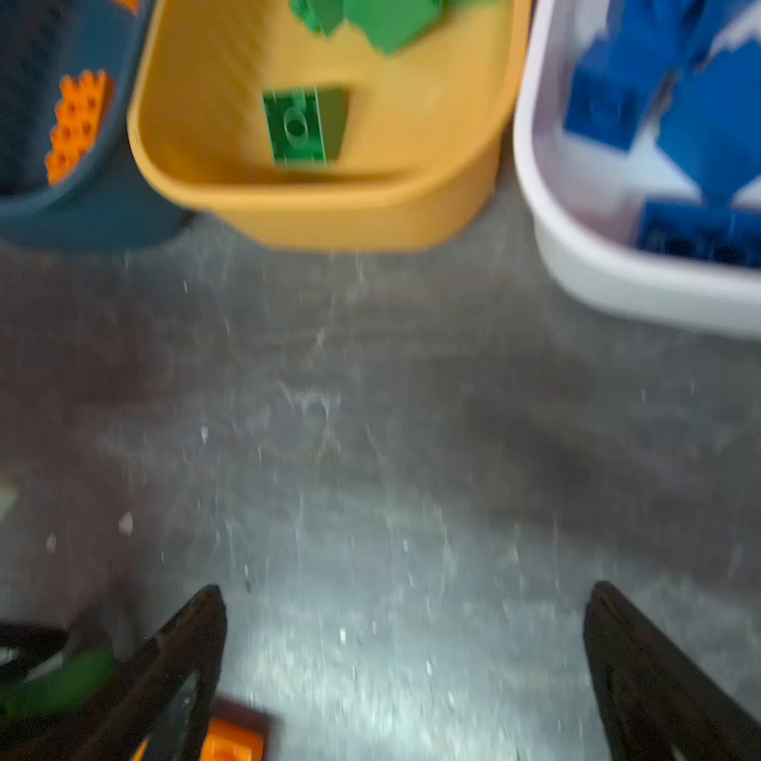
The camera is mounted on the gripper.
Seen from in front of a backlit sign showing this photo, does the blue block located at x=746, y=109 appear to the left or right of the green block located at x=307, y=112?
right
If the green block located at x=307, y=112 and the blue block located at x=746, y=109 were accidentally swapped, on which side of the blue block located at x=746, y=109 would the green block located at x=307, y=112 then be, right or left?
right
